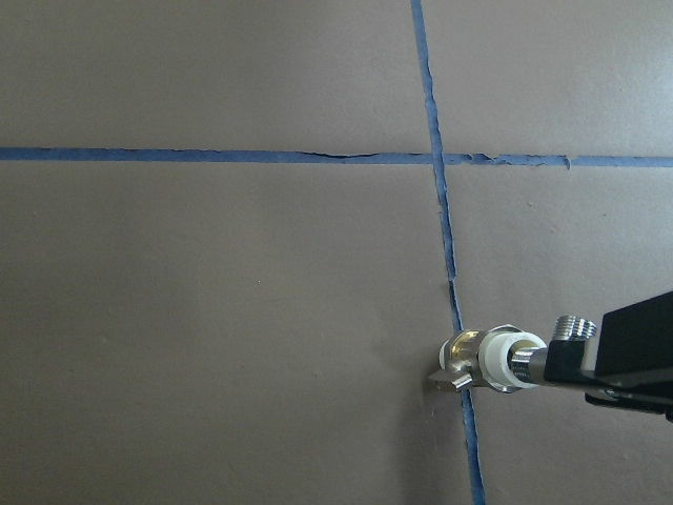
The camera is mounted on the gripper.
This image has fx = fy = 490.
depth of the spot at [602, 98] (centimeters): 46.9
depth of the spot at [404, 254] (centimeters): 39.2
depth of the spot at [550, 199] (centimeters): 43.1
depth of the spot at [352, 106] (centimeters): 41.2
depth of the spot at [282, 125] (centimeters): 39.6
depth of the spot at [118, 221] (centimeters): 35.3
